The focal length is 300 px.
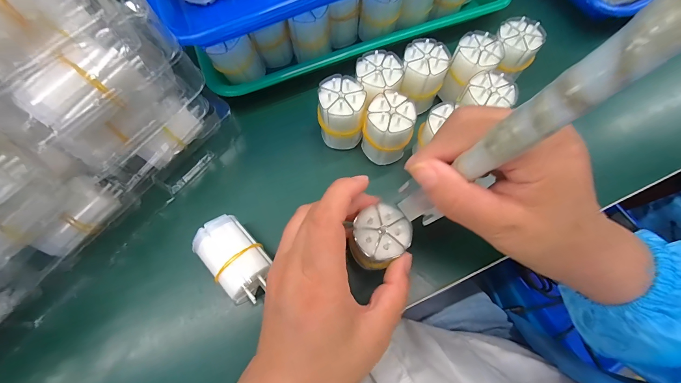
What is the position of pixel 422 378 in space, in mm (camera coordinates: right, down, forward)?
(71, 162, 259)

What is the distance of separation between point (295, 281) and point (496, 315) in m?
0.340

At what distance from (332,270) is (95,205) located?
0.206 m

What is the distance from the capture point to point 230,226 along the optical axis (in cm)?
22.6

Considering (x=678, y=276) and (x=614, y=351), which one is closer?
(x=678, y=276)

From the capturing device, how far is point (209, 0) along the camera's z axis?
256 mm

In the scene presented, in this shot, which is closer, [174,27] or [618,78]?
[618,78]

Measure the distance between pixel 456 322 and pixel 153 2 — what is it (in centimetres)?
44.3

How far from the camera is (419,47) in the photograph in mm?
253

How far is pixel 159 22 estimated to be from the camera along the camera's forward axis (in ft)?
0.768

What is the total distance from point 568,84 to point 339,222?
11.5cm

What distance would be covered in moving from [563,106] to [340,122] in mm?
157

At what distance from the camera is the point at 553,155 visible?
0.458ft

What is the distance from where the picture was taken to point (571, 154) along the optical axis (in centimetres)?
13.9

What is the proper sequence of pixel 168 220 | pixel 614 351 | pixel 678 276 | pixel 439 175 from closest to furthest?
pixel 439 175
pixel 678 276
pixel 614 351
pixel 168 220

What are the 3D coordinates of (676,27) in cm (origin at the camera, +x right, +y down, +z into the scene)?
(8.9, -4.3, 7.9)

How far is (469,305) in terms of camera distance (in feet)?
1.289

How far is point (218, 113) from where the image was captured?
274 millimetres

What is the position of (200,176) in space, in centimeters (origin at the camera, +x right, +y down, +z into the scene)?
(-13.0, -1.4, 27.7)

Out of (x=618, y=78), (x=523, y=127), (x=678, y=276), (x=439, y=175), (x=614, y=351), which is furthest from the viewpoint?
(x=614, y=351)

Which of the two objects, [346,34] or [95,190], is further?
[346,34]

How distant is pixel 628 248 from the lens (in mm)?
184

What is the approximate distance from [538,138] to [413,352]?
236 millimetres
